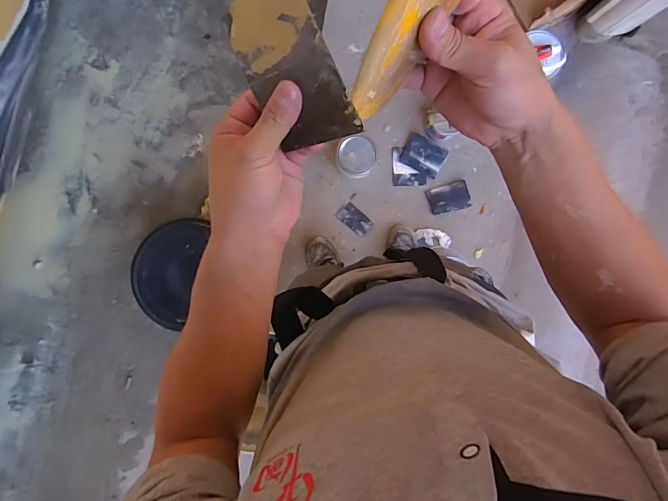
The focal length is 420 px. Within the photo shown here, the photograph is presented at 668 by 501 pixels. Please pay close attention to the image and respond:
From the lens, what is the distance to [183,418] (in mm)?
362

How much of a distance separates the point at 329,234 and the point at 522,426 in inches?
47.98

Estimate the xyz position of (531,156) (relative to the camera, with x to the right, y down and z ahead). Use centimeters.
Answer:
(14.3, -6.9, 28.9)

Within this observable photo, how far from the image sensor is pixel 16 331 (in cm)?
145.3

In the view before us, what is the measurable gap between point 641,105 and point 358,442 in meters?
1.603

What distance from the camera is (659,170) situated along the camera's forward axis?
1413mm

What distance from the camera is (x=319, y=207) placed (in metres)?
1.436

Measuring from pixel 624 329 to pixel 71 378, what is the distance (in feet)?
5.303

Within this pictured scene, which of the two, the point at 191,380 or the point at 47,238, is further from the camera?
the point at 47,238

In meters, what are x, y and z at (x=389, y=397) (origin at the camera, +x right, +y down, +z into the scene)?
(0.040, 0.100, 0.296)

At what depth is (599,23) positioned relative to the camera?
4.042 ft

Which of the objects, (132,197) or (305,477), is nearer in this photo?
(305,477)

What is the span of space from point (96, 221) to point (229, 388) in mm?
1291

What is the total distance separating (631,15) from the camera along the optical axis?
1.143 metres

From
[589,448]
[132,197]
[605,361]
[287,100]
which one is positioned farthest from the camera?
[132,197]

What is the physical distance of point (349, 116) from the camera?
259 mm

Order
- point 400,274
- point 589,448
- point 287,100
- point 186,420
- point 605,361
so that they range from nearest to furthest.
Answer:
point 589,448 < point 287,100 < point 605,361 < point 186,420 < point 400,274

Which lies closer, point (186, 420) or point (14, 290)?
point (186, 420)

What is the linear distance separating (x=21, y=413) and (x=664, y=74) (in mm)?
2473

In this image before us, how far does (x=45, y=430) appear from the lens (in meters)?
1.454

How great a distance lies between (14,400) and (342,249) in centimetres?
116.5

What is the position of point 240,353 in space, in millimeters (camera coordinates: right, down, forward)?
(-77, 84, 360)

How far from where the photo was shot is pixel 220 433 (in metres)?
0.370
